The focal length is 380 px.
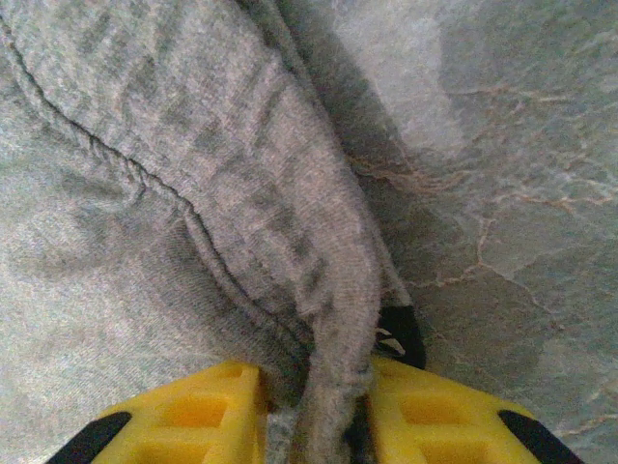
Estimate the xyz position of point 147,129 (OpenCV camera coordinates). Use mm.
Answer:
(-43, -26, 97)

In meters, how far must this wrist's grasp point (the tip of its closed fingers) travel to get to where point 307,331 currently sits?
0.010

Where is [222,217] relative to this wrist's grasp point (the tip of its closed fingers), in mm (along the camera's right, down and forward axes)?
(-24, -38, 5)

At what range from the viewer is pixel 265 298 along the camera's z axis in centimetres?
10.0

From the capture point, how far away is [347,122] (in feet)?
0.248

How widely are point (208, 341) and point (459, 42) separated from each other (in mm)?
90

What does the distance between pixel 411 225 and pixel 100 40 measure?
0.086m

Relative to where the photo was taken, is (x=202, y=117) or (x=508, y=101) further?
(x=202, y=117)

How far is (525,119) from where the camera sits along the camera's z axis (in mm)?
62

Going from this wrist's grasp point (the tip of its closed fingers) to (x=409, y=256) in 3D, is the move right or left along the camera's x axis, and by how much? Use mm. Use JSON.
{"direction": "right", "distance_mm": 20}

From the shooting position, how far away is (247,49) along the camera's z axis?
0.080 meters

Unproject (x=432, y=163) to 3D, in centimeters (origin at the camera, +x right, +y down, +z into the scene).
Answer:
(2.3, -1.2, 7.2)

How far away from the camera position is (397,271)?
82 millimetres

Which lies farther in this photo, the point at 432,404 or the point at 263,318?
the point at 263,318

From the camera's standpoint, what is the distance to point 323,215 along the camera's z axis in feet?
0.283

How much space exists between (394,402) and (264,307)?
4.4 centimetres

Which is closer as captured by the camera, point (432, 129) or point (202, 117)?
point (432, 129)

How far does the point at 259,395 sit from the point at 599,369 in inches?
2.62

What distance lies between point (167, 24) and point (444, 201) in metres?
0.072

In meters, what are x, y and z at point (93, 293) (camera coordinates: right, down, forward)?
(-0.068, 0.020, 0.116)

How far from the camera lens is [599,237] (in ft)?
0.211

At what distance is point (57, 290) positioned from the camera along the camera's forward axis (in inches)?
4.83

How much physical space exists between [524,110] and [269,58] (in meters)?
0.050

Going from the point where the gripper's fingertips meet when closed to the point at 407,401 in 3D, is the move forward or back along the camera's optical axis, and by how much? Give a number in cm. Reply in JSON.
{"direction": "back", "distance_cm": 2.4}

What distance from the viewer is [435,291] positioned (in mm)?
81

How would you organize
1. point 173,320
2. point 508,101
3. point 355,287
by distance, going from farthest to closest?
point 173,320
point 355,287
point 508,101

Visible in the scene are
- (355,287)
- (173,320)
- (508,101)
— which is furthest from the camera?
(173,320)
